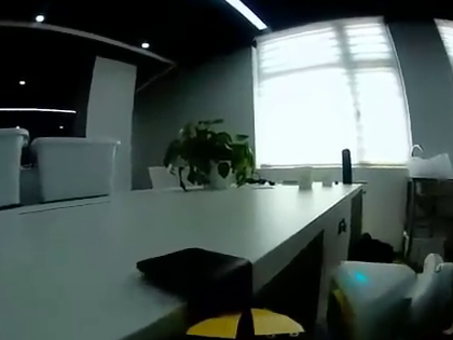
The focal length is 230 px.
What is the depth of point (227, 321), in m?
0.092
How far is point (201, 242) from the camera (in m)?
0.203
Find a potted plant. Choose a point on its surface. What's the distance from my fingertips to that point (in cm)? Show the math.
Where the fingertips would meet: pixel (240, 287), depth ≈ 12.4 cm
Potted plant: pixel (205, 152), depth ≈ 96.0 cm
Forward = object depth − fingertip depth = 96.0 − 12.4 = 83.6 cm
Right of the fingertips ≈ -16.6 cm
Down from the fingertips ≈ -25.4 cm
Straight-line distance = √(forward² + right² + down²) = √(83.6² + (-16.6)² + (-25.4)²) = 88.9 cm
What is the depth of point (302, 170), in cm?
86.5
